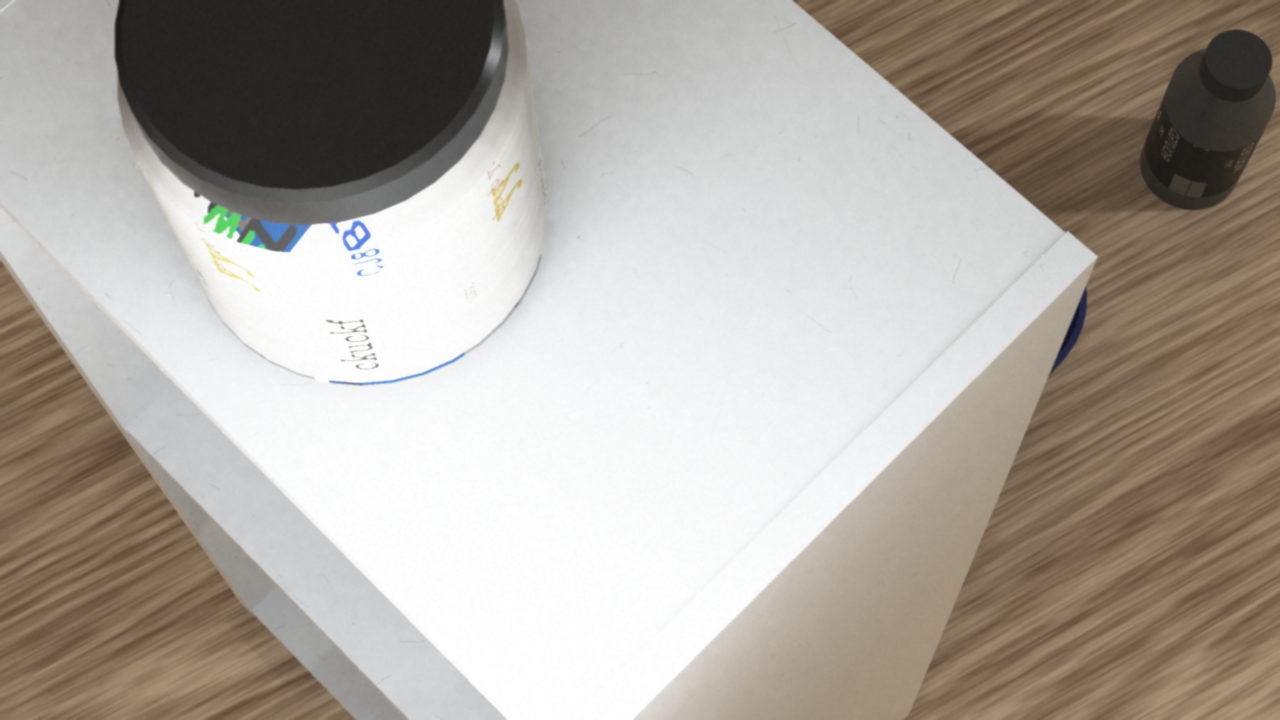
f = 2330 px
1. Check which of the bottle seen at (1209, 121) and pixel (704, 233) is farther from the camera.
The bottle seen at (1209, 121).
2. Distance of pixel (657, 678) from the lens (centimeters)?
Approx. 53.4 cm.
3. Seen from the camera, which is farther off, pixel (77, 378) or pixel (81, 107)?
Pixel (77, 378).
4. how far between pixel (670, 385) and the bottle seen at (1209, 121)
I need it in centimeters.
Approx. 57.8 cm.
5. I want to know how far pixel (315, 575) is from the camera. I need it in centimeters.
Approx. 81.0 cm.
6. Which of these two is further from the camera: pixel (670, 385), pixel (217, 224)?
Pixel (670, 385).
